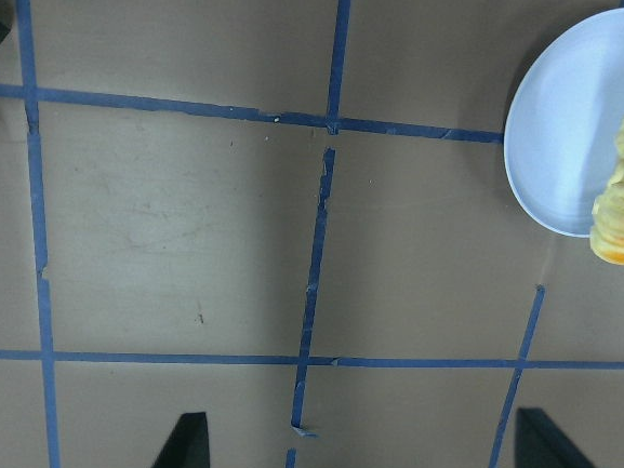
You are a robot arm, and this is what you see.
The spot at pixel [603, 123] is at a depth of 45.6 cm.
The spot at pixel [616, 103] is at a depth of 45.0 cm.
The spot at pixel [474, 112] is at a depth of 43.9 cm.
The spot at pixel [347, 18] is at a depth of 39.9 cm.
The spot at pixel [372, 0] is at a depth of 39.6 cm.
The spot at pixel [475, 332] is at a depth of 52.1 cm.
